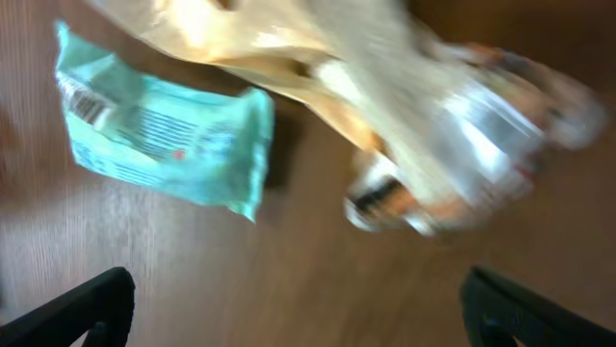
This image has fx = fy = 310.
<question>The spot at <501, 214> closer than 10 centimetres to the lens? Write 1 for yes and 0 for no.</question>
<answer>0</answer>
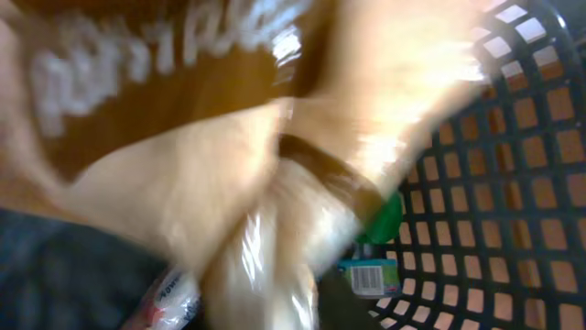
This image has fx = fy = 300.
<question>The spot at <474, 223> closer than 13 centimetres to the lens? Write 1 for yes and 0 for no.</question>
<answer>0</answer>
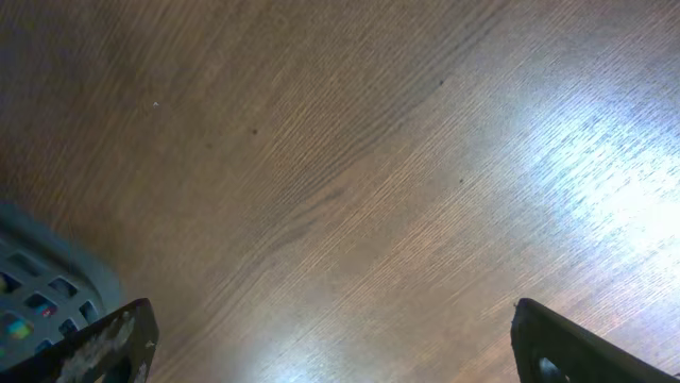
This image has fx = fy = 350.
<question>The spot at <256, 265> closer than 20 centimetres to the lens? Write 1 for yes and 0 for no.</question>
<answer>0</answer>
